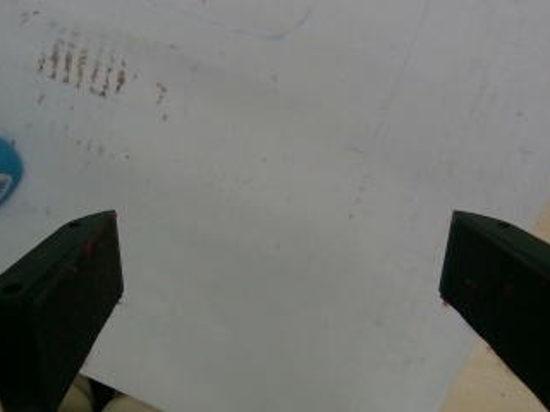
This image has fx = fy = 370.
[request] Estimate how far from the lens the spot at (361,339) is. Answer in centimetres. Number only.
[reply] 31.4
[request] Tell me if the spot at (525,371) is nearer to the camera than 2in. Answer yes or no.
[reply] No.
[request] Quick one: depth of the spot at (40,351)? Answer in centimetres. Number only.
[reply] 5.9
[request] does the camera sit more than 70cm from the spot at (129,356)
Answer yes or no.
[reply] No.
